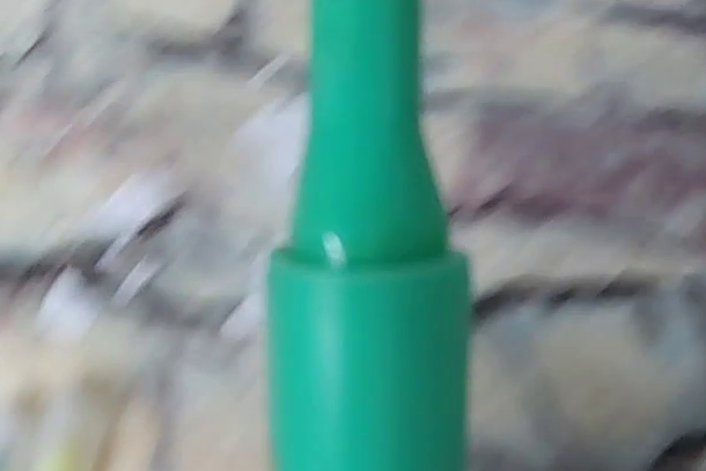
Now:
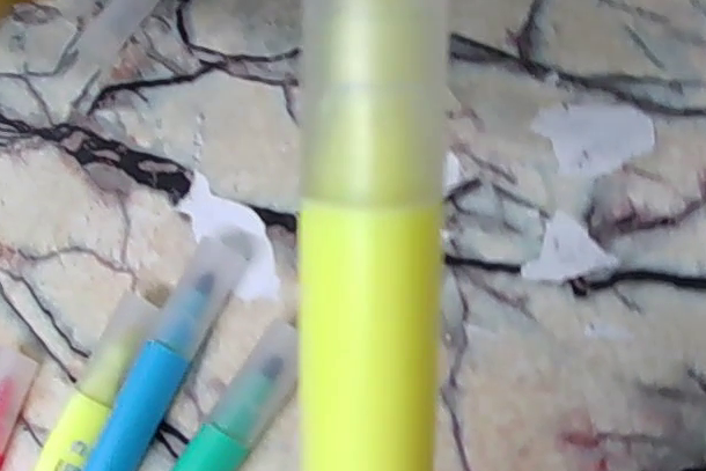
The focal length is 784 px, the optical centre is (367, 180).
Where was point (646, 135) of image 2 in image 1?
hidden
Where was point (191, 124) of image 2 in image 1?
out of view
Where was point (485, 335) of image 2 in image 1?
[195, 394]
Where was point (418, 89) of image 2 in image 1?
moved
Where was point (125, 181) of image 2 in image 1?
out of view
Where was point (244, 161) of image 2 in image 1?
out of view
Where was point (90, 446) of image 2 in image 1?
out of view
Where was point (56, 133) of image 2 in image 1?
out of view
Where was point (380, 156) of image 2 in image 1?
moved
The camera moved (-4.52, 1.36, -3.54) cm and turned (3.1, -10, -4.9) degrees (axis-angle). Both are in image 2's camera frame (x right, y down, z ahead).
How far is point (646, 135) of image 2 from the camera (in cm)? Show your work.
Match in image 1: hidden, so can't triangulate
Depth by eye ~ 21.8 cm
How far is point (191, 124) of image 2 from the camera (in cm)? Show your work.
Match in image 1: out of view, so can't triangulate
Depth by eye ~ 26.5 cm
